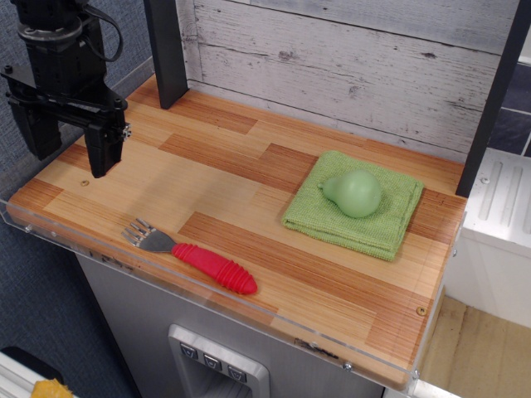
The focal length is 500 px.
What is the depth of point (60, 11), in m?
0.309
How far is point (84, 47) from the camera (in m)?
0.343
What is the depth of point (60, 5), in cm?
30.7
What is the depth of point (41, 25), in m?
0.314
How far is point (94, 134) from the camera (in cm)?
35.2
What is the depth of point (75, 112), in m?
0.364
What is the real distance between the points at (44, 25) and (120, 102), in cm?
6.5
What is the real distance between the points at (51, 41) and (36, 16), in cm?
1.7
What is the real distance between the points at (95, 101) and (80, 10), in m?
0.059
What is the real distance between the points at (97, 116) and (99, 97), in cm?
1.3
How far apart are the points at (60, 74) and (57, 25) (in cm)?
3.2
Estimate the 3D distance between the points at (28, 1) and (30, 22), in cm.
1.4
